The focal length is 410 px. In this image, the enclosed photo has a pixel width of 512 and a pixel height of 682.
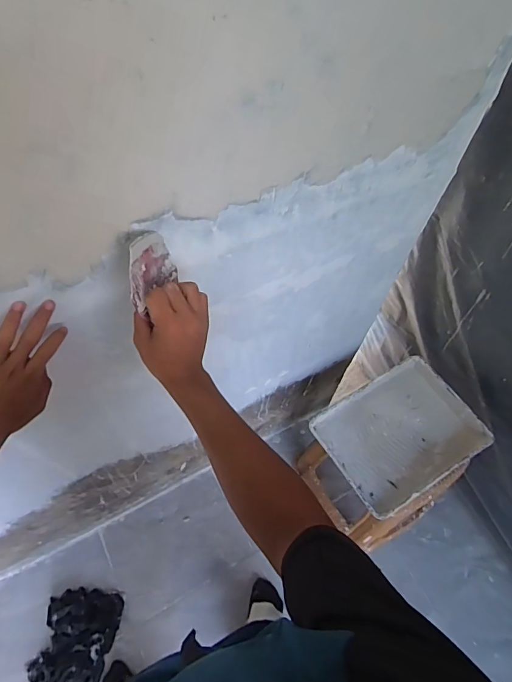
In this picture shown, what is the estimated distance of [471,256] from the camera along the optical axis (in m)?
0.857

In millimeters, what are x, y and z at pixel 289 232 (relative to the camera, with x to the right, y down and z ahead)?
(48, -156, 595)

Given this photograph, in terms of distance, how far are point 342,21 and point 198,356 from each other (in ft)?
1.216

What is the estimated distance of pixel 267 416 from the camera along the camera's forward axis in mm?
1257

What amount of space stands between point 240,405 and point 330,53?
0.798 meters

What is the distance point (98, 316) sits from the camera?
554 millimetres

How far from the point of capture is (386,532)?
1.144 metres

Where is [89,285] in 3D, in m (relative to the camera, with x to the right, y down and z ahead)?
(-0.201, -0.066, 0.496)

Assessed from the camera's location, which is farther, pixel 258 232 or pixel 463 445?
pixel 463 445

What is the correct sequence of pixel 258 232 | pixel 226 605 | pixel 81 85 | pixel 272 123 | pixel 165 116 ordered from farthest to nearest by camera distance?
pixel 226 605 > pixel 258 232 > pixel 272 123 > pixel 165 116 > pixel 81 85

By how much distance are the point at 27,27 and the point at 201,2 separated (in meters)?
0.132

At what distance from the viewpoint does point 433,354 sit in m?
1.139

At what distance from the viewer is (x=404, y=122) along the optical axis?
53.6 cm

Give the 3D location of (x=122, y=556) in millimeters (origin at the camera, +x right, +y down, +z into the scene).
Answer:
(-402, 649, 1244)

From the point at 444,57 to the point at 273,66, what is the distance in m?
0.228

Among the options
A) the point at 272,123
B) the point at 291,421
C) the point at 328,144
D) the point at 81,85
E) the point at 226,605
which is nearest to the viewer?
the point at 81,85

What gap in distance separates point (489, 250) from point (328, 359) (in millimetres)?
460

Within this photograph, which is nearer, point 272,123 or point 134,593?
point 272,123

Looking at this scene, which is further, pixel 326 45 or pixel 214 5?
pixel 326 45

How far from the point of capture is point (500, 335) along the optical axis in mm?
878

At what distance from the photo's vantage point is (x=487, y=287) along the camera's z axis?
0.856 metres

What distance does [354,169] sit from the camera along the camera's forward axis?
0.563m

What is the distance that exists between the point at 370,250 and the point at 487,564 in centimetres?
109.9
